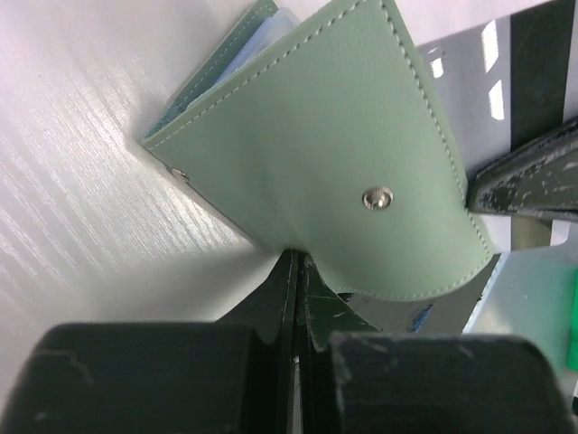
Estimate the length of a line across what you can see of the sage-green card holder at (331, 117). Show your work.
Real span ≈ 12.8 cm
Edge pixels: (227, 38), (488, 261)
Apparent span = √((488 − 227)² + (261 − 38)²) = 343 px
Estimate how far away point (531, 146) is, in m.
0.099
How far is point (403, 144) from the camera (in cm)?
9.7
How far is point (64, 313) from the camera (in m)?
0.103
